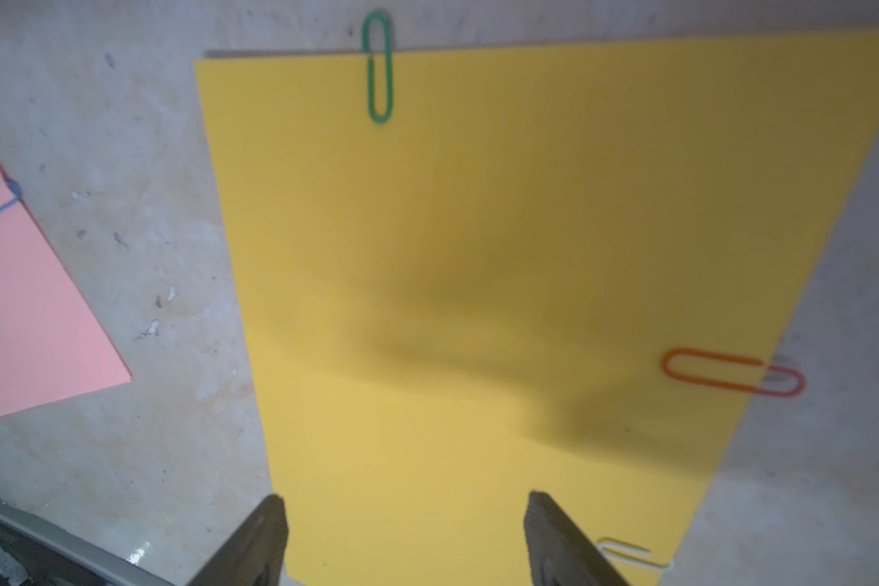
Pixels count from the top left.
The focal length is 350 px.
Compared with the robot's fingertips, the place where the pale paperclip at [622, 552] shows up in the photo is lower.
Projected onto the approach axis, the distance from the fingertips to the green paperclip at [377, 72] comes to 1.4 inches.
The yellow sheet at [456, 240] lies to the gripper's right.
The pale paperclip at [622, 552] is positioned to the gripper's right.
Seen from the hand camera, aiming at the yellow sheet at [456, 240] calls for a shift up.
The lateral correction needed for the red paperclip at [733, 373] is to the right.
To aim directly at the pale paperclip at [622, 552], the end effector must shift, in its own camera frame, down.
